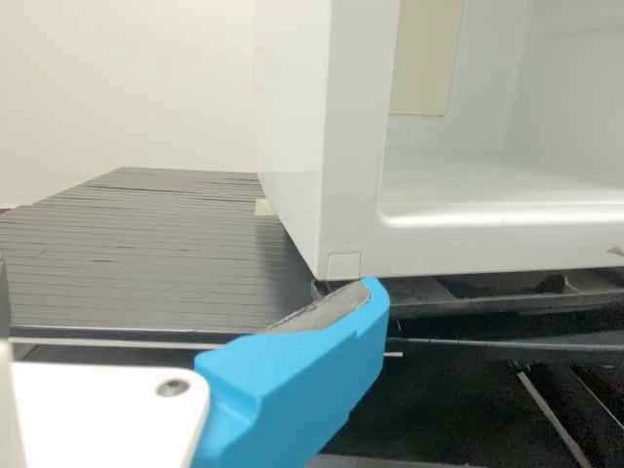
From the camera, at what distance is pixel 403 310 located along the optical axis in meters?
0.245

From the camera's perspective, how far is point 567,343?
10.56 inches

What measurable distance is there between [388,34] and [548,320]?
21.3 centimetres

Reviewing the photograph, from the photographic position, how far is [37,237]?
420mm

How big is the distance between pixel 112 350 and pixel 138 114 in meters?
0.755

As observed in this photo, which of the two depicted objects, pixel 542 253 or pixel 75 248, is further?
pixel 75 248

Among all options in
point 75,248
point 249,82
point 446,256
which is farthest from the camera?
point 249,82

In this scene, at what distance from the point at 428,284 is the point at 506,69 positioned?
363mm

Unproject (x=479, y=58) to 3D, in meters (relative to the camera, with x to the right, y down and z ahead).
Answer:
(0.193, -0.202, 0.509)

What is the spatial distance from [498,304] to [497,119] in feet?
1.129

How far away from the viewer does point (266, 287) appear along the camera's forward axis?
33.3cm

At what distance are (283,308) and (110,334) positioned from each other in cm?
10.8

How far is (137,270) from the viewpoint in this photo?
1.167 ft

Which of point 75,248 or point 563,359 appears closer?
point 563,359

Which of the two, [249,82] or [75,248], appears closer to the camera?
[75,248]

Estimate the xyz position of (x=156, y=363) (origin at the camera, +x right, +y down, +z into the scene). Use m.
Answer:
(-0.094, 0.079, 0.268)

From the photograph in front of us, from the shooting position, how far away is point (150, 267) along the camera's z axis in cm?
36.3

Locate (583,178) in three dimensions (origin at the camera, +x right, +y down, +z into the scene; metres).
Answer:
(0.250, -0.050, 0.407)

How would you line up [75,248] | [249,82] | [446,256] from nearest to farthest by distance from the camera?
1. [446,256]
2. [75,248]
3. [249,82]

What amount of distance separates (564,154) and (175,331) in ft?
1.295

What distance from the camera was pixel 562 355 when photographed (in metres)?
0.266

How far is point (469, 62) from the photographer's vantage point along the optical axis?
1.678 ft

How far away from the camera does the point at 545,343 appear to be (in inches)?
10.56
